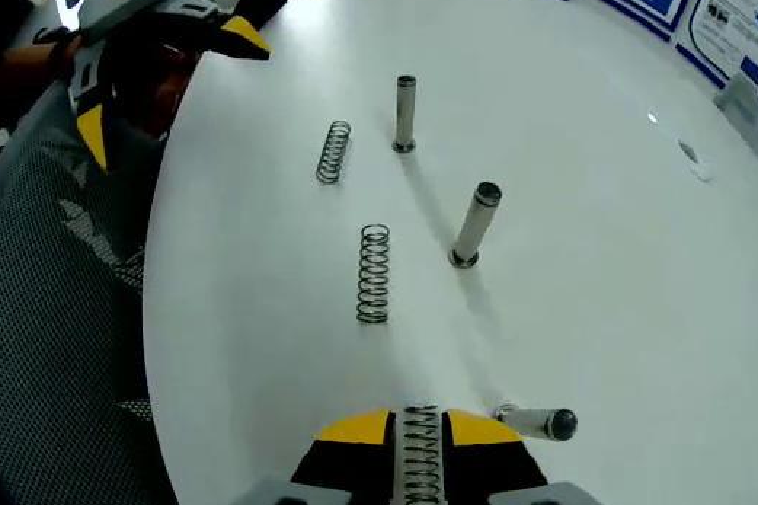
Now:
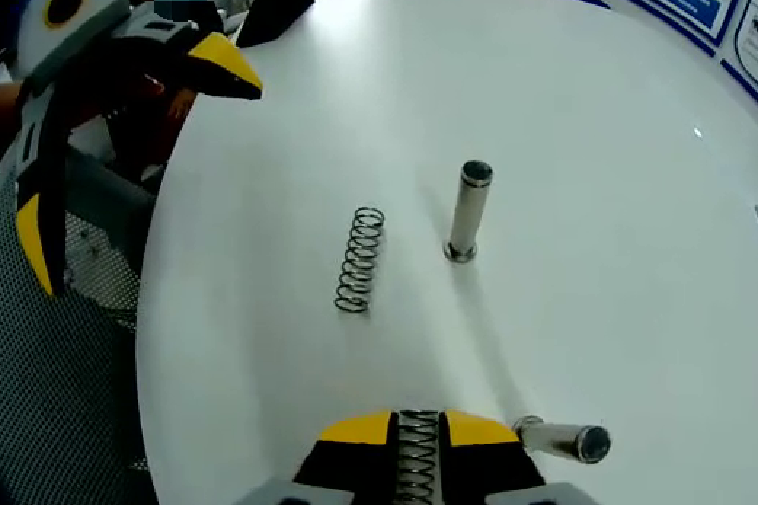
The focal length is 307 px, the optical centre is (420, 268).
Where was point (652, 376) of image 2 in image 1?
[568, 230]
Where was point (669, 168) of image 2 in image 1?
[584, 106]
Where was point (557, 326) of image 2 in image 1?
hidden
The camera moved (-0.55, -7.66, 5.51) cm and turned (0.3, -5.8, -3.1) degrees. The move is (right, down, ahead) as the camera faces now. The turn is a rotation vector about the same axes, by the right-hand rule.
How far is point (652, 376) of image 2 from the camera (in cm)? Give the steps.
In image 1: (568, 230)
Lens distortion: too large to triangulate
Depth by eye ≈ 12.3 cm
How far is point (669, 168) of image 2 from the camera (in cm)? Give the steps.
In image 1: (584, 106)
Lens distortion: too large to triangulate
Depth by eye ≈ 19.4 cm
